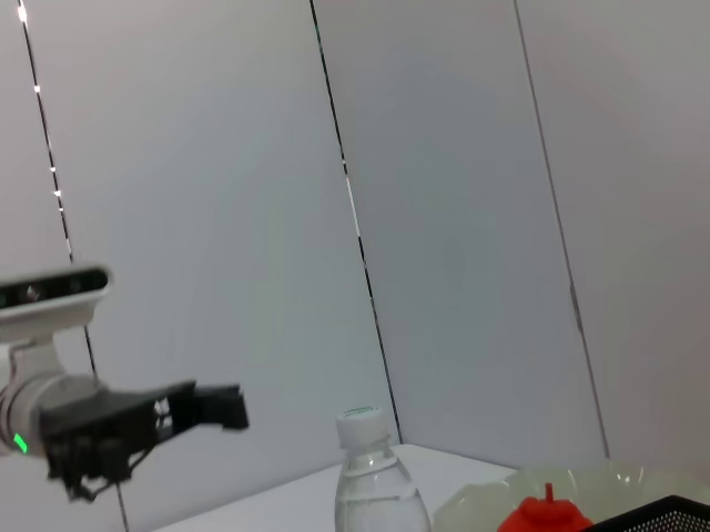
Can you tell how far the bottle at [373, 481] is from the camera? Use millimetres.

Around 414mm.

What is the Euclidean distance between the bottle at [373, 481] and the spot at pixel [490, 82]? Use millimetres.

Around 471mm.

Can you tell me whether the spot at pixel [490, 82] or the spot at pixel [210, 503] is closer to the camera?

The spot at pixel [490, 82].

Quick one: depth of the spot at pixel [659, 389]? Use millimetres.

Around 608mm.

